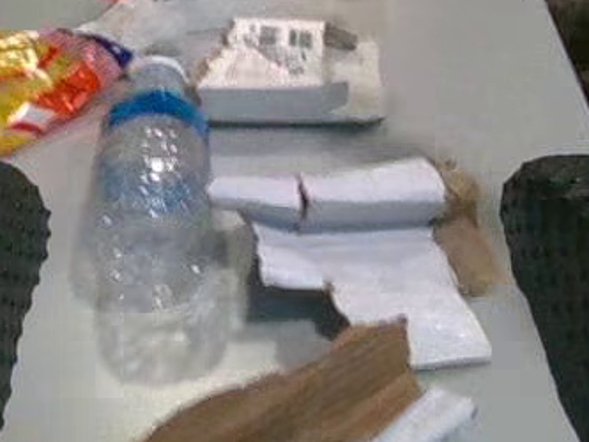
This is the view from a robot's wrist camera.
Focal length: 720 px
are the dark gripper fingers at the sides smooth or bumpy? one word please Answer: bumpy
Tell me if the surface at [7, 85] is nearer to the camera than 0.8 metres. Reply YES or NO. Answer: YES.
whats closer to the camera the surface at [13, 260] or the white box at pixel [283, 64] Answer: The surface at [13, 260].
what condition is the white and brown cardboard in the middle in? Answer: torn and folded
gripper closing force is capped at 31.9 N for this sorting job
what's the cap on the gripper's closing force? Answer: 31.9 N
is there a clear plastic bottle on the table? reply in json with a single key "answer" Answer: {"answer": "yes"}
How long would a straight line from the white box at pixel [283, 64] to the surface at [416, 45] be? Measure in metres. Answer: 0.11 metres.
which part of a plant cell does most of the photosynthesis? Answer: the chloroplasts
